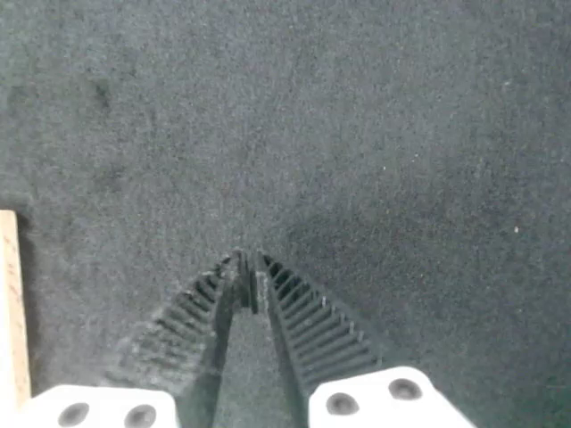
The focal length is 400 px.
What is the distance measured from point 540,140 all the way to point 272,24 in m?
0.10

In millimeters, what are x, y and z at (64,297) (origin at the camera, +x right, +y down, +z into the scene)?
(-75, 31, 141)

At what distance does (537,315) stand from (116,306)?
0.14 m

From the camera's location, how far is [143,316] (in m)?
0.14

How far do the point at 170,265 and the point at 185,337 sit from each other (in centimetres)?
5.4

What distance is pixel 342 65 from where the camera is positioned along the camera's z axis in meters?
0.14

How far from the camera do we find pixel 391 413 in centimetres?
7.0

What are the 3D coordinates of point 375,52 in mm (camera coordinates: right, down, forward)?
(31, -51, 134)

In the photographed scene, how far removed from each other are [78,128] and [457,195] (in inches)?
5.09

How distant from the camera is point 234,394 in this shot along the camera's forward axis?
0.14 meters

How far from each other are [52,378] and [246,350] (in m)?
0.07

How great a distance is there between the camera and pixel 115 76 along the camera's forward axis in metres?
0.14

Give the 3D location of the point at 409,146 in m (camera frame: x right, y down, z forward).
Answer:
(0.043, -0.020, 0.135)

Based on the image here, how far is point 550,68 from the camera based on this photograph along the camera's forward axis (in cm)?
13.4

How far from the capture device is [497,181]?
0.14m

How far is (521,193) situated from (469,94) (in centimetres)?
3.7

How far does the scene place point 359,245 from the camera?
0.14m

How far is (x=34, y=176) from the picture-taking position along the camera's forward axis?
0.457ft
